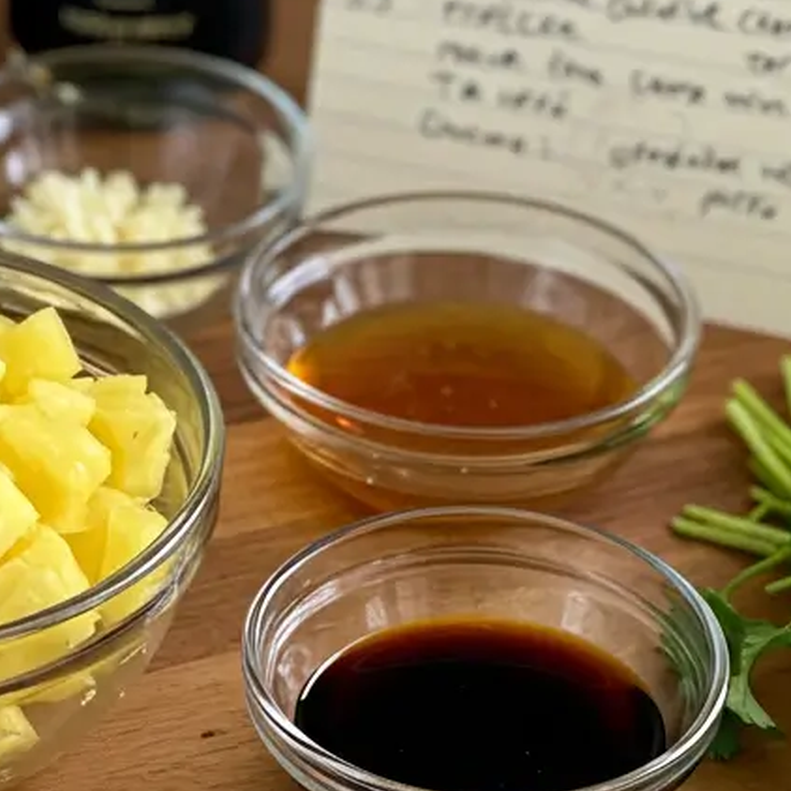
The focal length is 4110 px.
[INFO] depth reading for the surface at (197, 701) (cm): 70
[INFO] the surface at (488, 257) to the glass bowl of soy sauce at (484, 677) straight line (cm): 14
[INFO] nearer to lens (the glass bowl of soy sauce at (484, 677) / the surface at (488, 257)): glass bowl of soy sauce at (484, 677)
